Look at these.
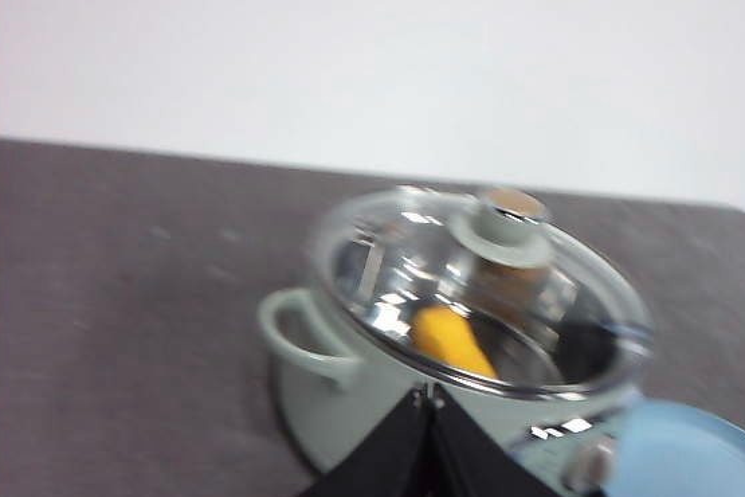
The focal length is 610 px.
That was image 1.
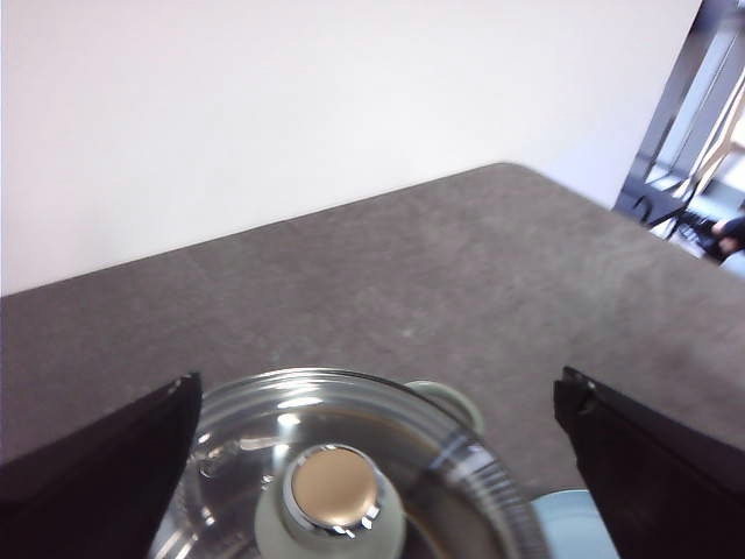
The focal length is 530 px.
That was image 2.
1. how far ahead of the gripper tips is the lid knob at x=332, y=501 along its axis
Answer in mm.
75 mm
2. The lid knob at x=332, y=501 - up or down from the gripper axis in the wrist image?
down
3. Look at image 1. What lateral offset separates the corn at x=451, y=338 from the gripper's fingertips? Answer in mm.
right 17 mm
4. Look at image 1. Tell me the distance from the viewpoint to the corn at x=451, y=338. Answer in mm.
421 mm
